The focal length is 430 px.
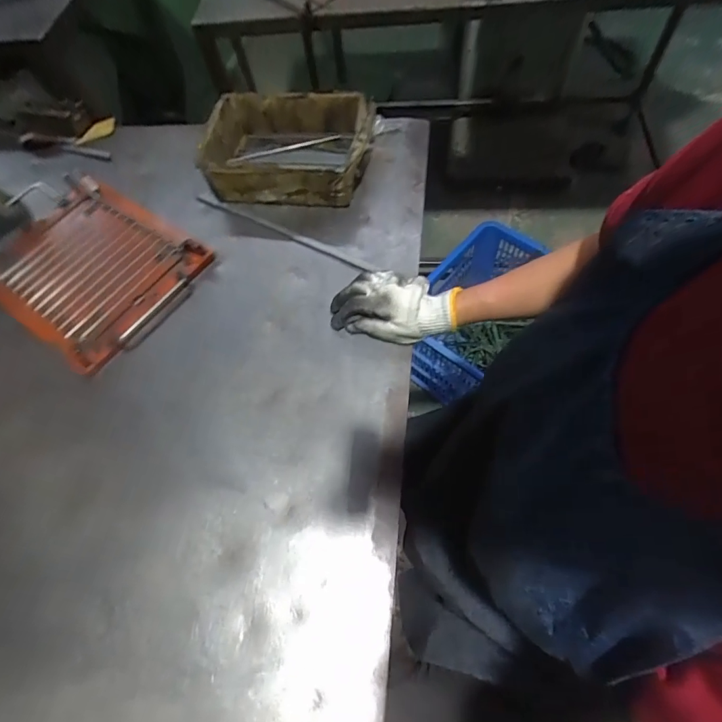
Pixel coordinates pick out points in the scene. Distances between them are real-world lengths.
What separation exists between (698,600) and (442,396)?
3.366 ft

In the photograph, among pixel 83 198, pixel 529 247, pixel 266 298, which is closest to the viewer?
pixel 266 298

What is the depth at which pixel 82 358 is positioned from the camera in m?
0.57

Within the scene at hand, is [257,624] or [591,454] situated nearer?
[591,454]

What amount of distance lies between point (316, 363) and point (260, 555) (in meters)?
0.24

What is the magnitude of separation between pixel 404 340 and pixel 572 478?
31.6cm

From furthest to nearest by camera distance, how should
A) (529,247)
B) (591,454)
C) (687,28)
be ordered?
(687,28)
(529,247)
(591,454)

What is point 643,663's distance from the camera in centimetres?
20.0

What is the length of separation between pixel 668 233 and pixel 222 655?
516 mm

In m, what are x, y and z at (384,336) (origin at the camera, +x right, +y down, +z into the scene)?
(0.030, -0.032, 0.558)

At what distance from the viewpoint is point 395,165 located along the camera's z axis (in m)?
0.69

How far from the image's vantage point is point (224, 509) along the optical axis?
48.9 centimetres

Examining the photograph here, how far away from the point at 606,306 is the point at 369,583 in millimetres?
356

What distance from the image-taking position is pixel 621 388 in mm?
249

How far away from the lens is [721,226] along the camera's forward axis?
8.85 inches

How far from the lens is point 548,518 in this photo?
0.912 feet

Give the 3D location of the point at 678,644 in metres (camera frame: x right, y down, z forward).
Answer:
(0.134, 0.120, 0.183)

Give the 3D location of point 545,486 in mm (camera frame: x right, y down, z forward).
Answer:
(121, 83, 286)

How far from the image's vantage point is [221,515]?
487 mm

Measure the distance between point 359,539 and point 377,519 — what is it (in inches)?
1.15

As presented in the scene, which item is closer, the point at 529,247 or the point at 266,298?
the point at 266,298

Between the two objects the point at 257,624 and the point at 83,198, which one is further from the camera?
the point at 83,198

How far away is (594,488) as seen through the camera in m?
0.25
